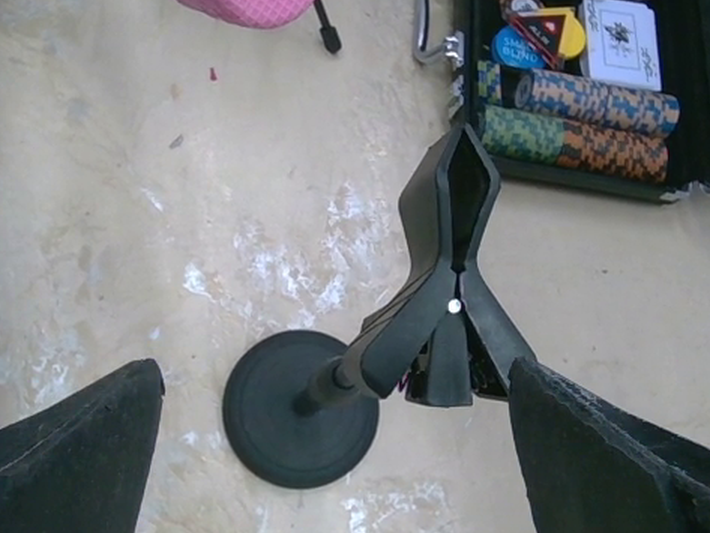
> How far does the camera sit from pixel <532, 12>? Use cm.
58.7cm
> I'm checking: the black round-based stand at <299, 430> further than 22cm from the camera?
yes
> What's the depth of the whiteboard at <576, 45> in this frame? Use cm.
not in this picture
